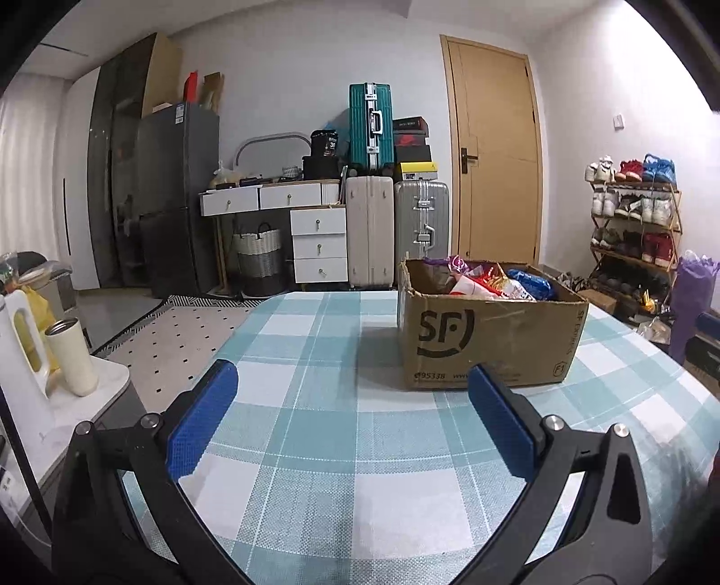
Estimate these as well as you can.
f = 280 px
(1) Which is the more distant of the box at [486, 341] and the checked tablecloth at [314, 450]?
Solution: The box.
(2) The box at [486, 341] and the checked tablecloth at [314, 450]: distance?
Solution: About 18 centimeters.
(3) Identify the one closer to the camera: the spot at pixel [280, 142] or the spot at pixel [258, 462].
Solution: The spot at pixel [258, 462].
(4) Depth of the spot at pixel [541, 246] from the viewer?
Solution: About 223 centimeters.
